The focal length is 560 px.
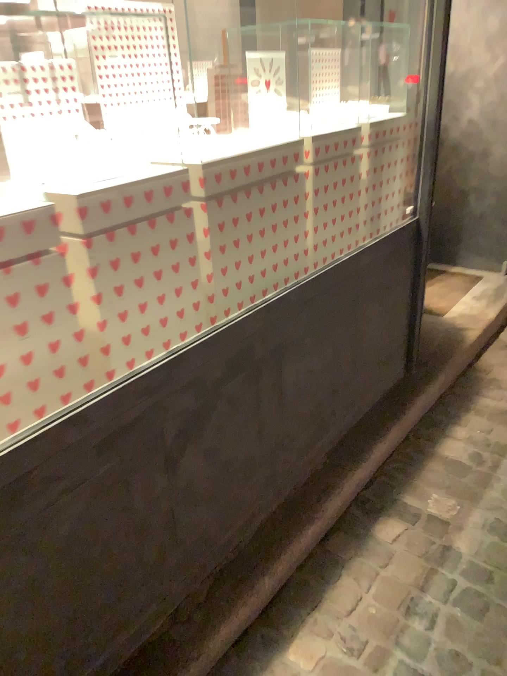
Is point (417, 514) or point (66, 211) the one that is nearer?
point (66, 211)

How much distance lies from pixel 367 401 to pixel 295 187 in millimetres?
902

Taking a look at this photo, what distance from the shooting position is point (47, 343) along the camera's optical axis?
1203 millimetres

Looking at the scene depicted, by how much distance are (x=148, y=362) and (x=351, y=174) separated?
4.21 feet

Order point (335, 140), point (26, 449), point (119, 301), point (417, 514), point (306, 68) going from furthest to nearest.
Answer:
1. point (306, 68)
2. point (335, 140)
3. point (417, 514)
4. point (119, 301)
5. point (26, 449)

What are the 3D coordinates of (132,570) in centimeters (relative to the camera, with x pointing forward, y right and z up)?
(129, -28, -55)

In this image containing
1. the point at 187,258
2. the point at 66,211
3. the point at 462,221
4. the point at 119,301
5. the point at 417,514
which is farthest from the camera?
the point at 462,221

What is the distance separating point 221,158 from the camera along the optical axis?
5.10ft

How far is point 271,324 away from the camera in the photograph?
154cm

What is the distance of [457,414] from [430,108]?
4.04ft

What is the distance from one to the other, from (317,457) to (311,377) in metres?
0.33

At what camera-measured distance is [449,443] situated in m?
2.19

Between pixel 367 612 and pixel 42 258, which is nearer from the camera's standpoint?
pixel 42 258

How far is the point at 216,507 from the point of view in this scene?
1.53m

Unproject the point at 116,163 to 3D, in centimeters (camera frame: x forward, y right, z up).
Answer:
(141, -34, 42)

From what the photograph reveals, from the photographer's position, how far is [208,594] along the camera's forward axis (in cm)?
149

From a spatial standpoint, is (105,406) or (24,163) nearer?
(105,406)

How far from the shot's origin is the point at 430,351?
2623 millimetres

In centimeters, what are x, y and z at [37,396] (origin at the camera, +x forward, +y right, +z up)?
(121, -46, -14)

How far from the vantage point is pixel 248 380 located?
59.3 inches

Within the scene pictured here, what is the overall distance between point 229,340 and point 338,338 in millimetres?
592

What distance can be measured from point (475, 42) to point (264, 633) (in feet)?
10.6

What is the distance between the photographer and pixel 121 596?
1277 mm
